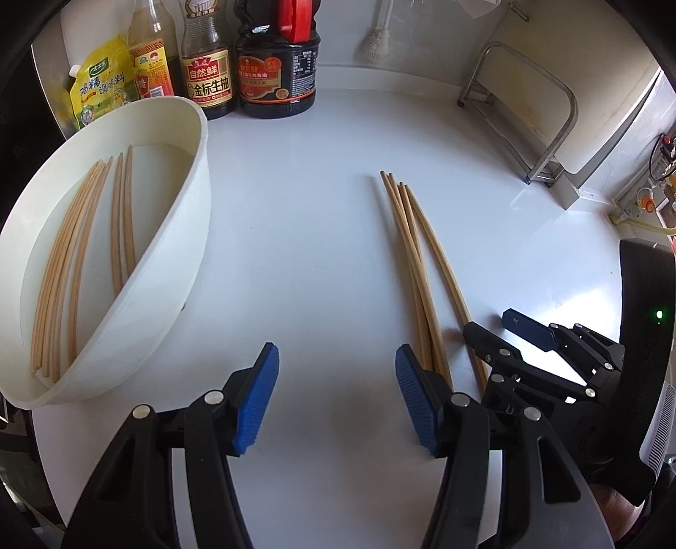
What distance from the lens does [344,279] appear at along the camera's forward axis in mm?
187

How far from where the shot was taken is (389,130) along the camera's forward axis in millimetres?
281

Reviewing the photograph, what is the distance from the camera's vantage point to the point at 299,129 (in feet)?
0.856

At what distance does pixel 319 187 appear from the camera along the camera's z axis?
0.222 metres

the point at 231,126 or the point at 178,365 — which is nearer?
the point at 178,365

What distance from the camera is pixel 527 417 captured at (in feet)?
0.194

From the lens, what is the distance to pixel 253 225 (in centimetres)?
19.7

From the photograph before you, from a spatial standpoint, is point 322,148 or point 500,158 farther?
point 500,158

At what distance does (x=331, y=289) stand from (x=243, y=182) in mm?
132

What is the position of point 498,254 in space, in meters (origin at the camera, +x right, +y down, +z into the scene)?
(0.159, -0.029, 0.219)

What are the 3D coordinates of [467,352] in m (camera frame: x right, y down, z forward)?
(0.099, 0.053, 0.174)

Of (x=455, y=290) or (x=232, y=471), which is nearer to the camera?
(x=232, y=471)

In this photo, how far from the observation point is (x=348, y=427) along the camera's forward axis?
14.5cm

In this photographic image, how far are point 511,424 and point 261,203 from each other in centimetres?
22.3

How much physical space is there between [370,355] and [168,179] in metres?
0.220

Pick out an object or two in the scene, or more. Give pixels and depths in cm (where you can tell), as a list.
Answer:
- yellow seasoning pouch [99, 91]
- red handle [295, 20]
- white worktop [304, 236]: 19.9 cm
- soy sauce bottle [207, 70]

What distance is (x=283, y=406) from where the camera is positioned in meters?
0.146

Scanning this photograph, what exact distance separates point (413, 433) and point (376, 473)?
36mm
